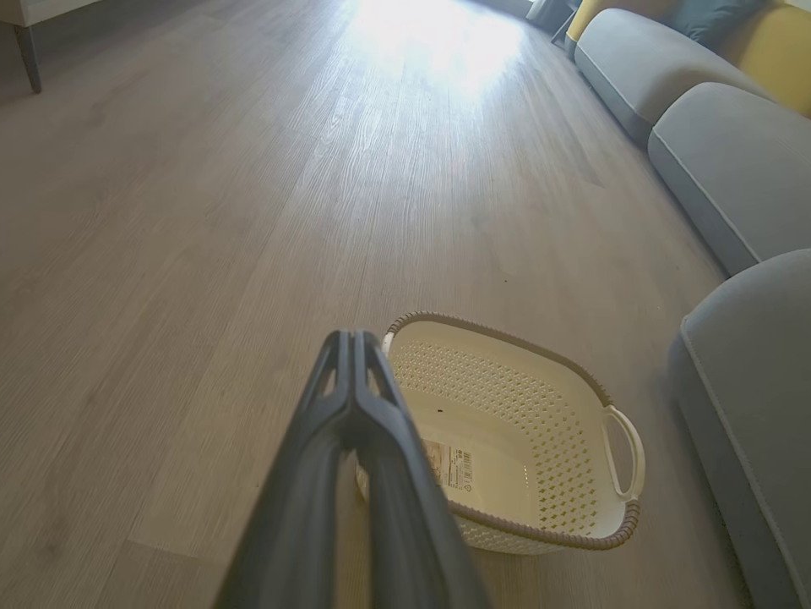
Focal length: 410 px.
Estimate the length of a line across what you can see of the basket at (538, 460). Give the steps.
Physical size ≈ 25.2 cm
Endpoints: (484, 326), (573, 547)
Size in the image = √((573 − 484)² + (547 − 326)²) = 238 px
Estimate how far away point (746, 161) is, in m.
1.126
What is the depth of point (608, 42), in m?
2.026
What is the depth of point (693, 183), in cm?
129.0
